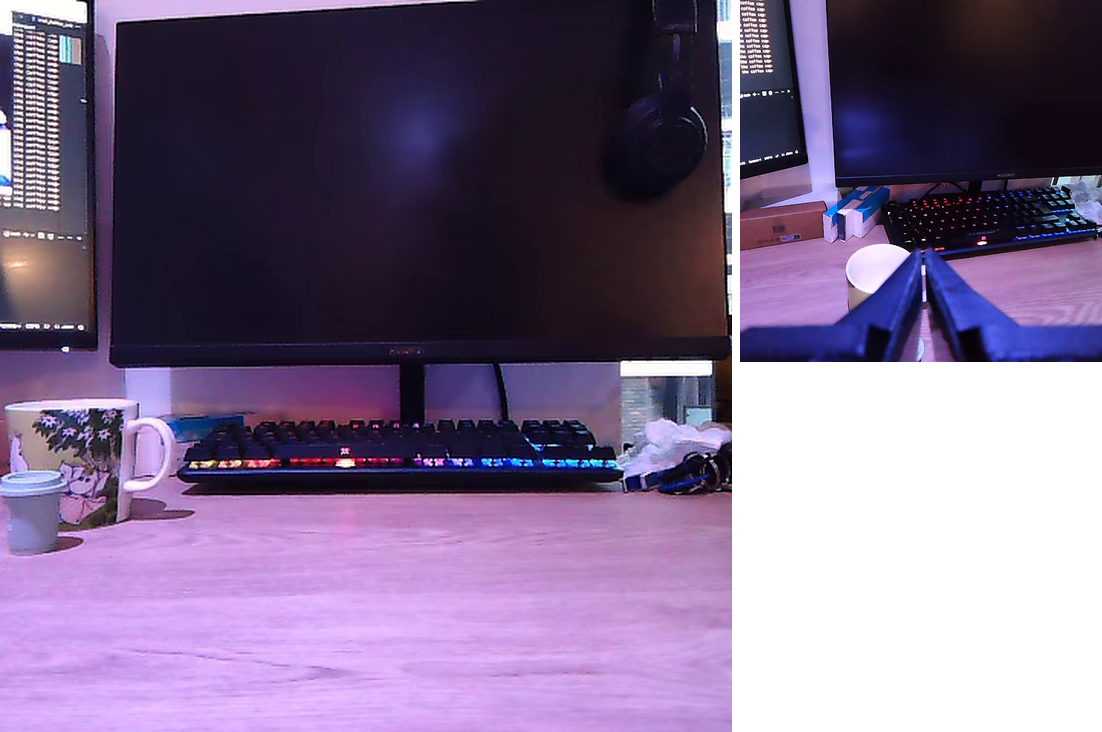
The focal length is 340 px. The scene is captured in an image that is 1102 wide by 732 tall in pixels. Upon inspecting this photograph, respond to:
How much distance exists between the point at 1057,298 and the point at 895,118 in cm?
34.2

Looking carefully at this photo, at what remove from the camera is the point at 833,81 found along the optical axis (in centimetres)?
42.8

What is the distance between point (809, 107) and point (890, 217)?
0.220 metres

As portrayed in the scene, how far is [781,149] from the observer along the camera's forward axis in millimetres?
500

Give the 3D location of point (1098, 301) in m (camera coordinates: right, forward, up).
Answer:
(0.252, 0.493, -0.171)

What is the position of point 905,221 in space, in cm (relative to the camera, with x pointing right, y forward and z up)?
(-2.6, 56.3, -6.7)

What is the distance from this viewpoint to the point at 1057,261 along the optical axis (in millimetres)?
568

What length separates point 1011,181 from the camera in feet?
2.453

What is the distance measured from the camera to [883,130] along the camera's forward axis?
469 millimetres

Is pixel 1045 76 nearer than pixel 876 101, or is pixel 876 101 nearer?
pixel 876 101

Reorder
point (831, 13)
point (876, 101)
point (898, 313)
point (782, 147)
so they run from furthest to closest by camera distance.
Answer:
point (782, 147)
point (876, 101)
point (831, 13)
point (898, 313)

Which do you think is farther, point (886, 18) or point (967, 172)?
point (967, 172)

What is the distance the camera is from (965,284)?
95 millimetres

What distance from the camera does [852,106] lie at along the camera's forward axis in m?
0.446

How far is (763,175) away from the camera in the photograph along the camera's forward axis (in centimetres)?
55.5

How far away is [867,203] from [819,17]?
0.955 ft

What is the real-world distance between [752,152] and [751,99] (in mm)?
72

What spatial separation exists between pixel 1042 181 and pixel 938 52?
426mm

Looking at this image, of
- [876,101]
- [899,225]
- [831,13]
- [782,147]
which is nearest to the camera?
[831,13]

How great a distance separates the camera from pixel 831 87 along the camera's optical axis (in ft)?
1.414

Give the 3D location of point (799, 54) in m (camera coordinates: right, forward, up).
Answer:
(-0.175, 0.488, 0.182)

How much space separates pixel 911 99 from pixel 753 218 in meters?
0.294
